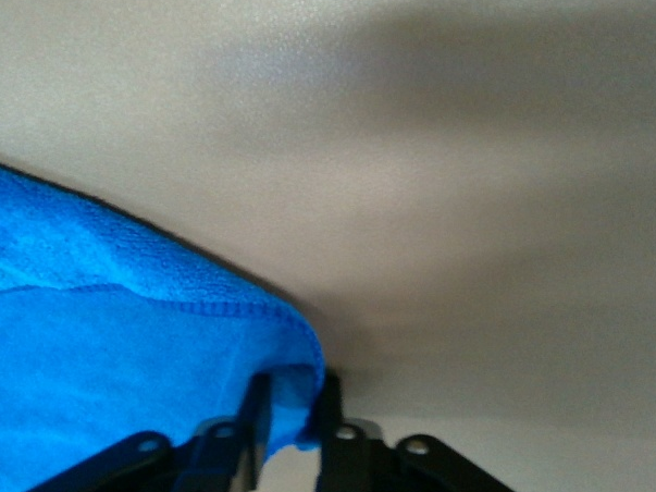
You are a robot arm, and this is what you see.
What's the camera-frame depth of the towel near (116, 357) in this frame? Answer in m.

That's 0.181 m.

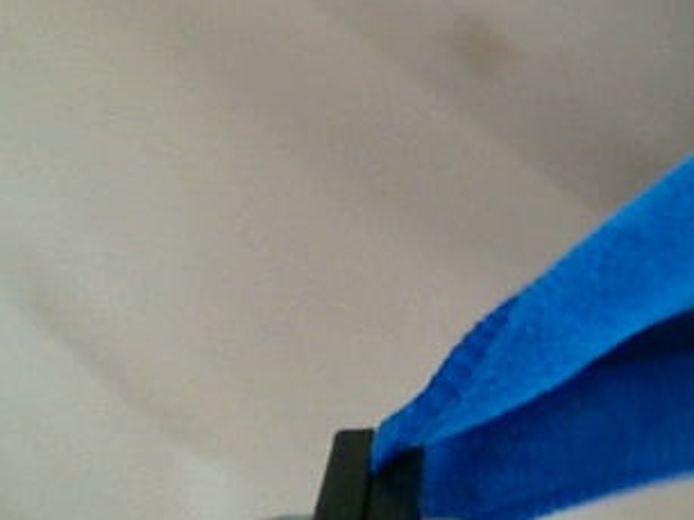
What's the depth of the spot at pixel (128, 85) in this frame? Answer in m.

That's 0.578 m.

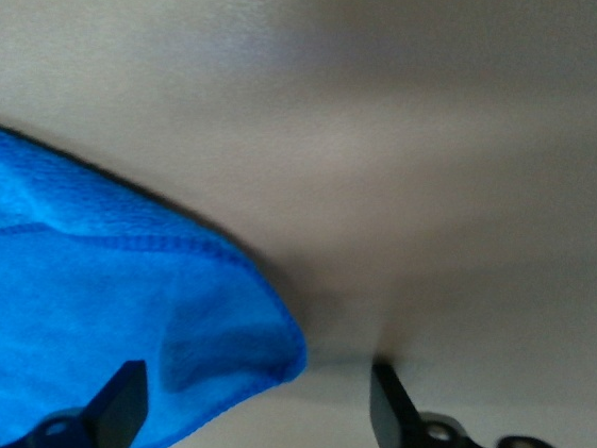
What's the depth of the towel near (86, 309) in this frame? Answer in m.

That's 0.167 m.

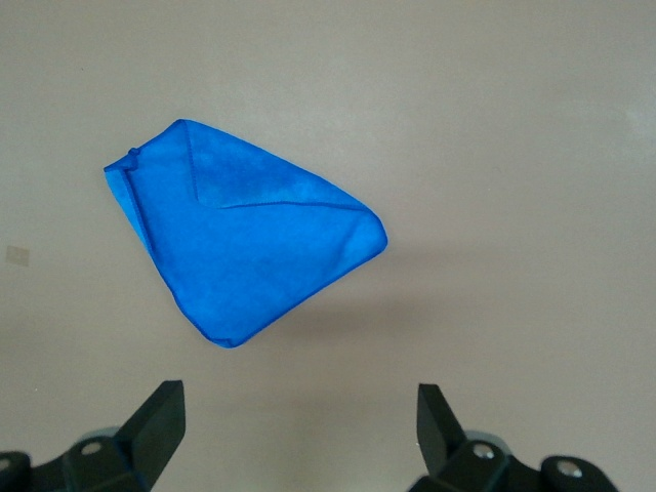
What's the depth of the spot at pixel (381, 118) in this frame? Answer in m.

That's 0.520 m.

